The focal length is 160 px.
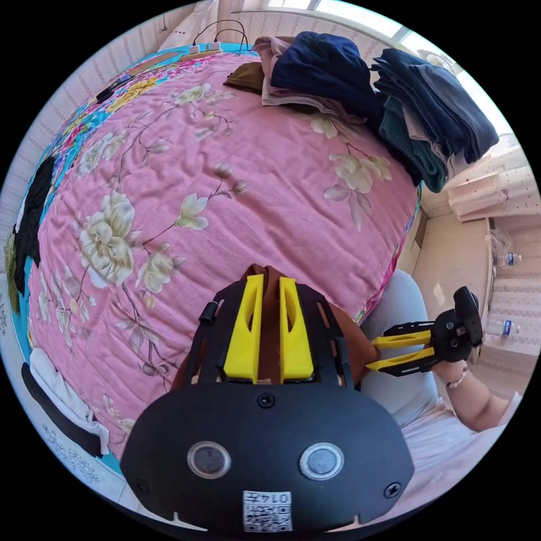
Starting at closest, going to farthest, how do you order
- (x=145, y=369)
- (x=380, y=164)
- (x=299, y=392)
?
(x=299, y=392) → (x=145, y=369) → (x=380, y=164)

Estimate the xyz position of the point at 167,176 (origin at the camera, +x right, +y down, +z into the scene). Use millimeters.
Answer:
(-182, -173, 205)

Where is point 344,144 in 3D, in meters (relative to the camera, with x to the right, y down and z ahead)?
(0.157, -0.288, 0.253)

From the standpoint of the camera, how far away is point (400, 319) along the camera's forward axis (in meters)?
0.28

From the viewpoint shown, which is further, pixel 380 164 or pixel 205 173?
pixel 380 164

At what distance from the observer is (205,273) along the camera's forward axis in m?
0.21

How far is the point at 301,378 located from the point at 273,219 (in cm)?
21.1

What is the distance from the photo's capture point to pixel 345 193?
0.821 ft

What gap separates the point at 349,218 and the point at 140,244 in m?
0.35

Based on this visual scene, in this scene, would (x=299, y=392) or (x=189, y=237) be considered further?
(x=189, y=237)

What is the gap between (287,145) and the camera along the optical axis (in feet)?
0.76

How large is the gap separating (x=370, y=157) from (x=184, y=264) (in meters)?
0.44

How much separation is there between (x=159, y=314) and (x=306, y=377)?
24.0 centimetres

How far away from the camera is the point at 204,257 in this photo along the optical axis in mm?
212

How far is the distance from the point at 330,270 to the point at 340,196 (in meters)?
0.14

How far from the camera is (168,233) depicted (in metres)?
0.20

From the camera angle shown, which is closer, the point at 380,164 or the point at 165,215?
the point at 165,215

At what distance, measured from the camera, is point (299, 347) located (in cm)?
7.0

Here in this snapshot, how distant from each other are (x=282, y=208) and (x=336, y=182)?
4.88 inches

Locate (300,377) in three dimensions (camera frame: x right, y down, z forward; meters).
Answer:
(0.012, 0.044, 0.060)

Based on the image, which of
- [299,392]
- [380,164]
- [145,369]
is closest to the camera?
[299,392]

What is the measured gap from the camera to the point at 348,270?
0.816ft

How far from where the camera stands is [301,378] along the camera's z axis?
6.0cm
